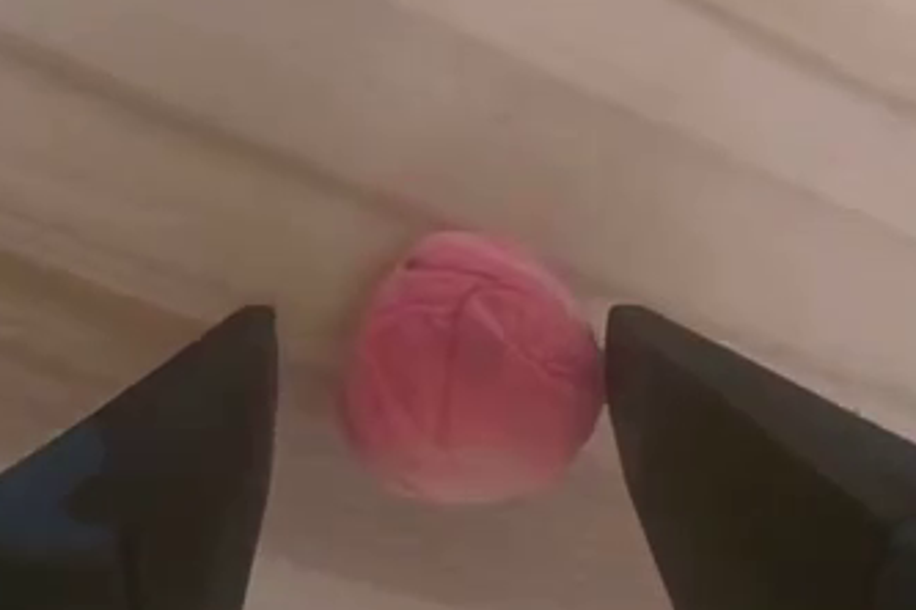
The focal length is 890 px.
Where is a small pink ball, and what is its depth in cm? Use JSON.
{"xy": [466, 366], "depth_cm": 10.9}
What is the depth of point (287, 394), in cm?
11.9
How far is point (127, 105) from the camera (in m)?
0.110
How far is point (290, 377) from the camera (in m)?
0.119
